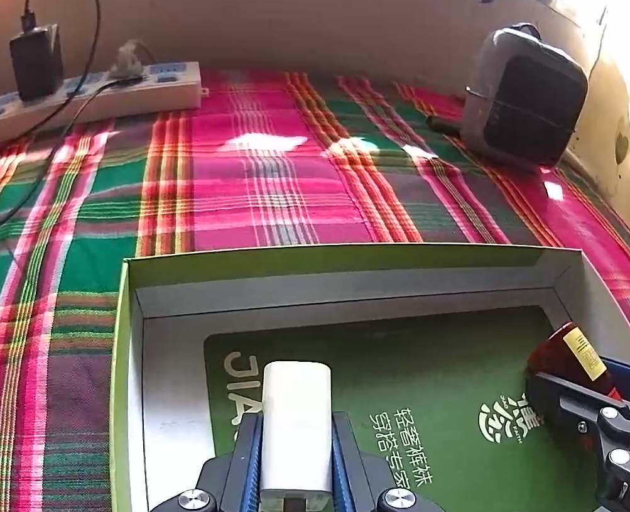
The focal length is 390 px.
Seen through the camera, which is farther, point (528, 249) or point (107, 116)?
point (107, 116)

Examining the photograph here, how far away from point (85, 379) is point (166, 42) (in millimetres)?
417

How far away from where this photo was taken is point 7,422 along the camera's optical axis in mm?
105

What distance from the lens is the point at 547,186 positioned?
0.346 m

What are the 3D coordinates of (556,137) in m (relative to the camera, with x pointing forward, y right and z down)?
(0.312, 0.232, -0.124)

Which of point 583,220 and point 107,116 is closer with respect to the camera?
point 107,116

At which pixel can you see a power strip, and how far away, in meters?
(79,102), 0.269 meters

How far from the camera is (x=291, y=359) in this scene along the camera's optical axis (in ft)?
0.489

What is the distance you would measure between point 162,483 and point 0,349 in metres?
0.099

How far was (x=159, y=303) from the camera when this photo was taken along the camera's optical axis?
5.73 inches

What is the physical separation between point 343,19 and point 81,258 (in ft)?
1.361

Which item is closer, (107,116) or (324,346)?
(324,346)

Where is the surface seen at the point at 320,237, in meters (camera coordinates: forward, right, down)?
(0.208, 0.003, -0.010)

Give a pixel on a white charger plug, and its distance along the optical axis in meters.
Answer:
(296, 423), 0.097 meters

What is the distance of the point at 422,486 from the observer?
0.119 metres

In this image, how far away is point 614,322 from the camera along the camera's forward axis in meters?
0.168

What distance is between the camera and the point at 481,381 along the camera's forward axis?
15.7cm

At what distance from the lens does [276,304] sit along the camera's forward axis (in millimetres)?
161

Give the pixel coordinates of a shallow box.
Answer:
(343,281)

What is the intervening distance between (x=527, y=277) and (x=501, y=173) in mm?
170
